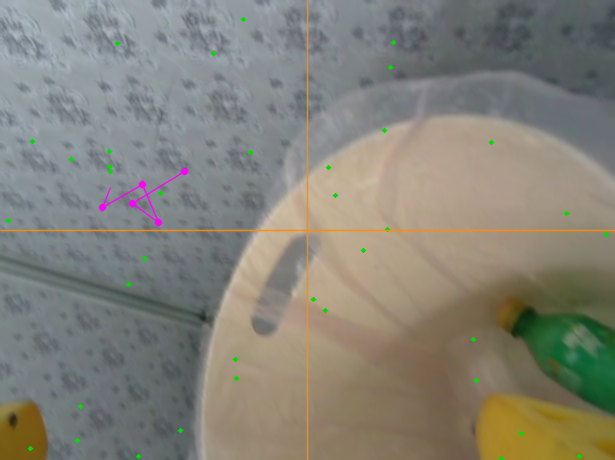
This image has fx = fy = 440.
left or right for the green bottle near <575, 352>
right
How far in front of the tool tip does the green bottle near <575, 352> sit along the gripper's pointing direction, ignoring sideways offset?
about 0.199 m
